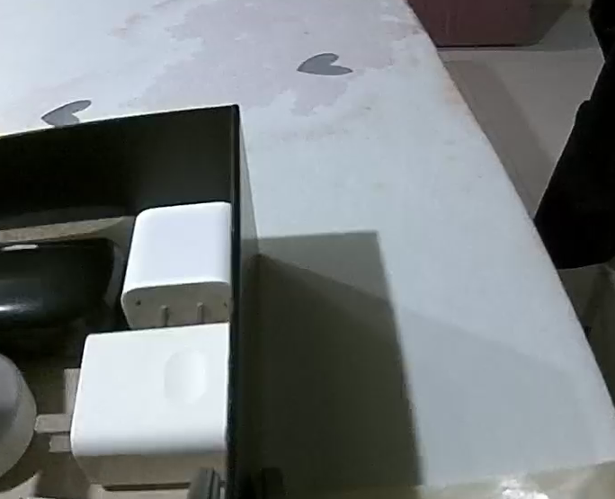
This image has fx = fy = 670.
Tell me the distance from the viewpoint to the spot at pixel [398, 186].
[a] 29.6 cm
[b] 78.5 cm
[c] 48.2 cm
a
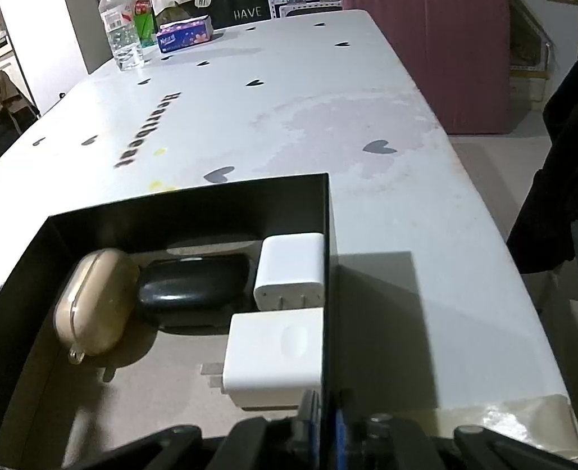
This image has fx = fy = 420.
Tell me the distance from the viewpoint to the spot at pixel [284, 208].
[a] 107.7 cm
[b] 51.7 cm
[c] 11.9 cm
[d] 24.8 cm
d
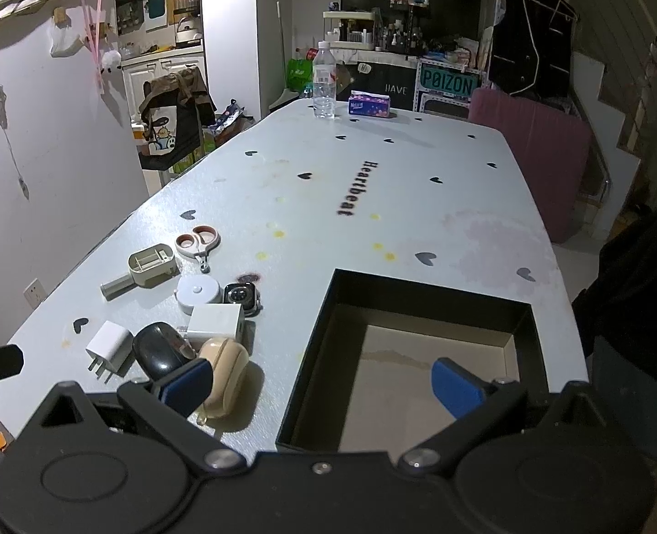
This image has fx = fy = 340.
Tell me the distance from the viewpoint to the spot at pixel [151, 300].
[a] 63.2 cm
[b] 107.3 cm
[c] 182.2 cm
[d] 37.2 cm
d
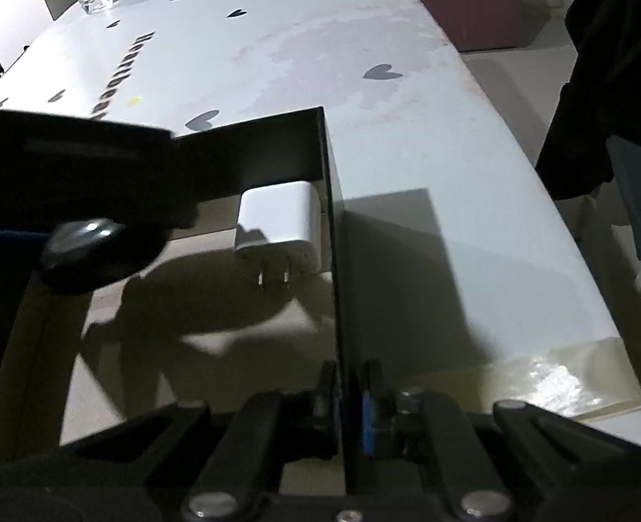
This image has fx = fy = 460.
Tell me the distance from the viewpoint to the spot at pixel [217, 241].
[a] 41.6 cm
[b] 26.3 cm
b
